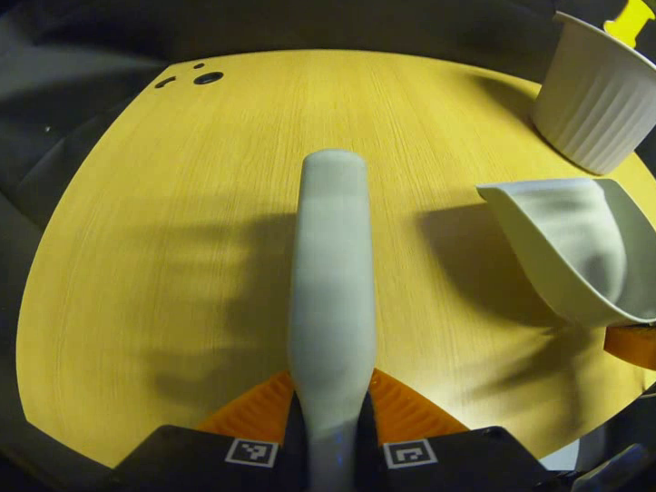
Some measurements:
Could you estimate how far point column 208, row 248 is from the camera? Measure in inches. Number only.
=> 9.3
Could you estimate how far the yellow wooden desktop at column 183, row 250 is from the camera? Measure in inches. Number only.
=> 9.2
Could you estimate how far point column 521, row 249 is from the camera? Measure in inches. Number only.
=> 7.2
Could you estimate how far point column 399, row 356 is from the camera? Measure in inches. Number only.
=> 7.7
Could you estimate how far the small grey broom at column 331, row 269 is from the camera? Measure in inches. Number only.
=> 4.7
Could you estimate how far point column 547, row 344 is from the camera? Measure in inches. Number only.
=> 7.4
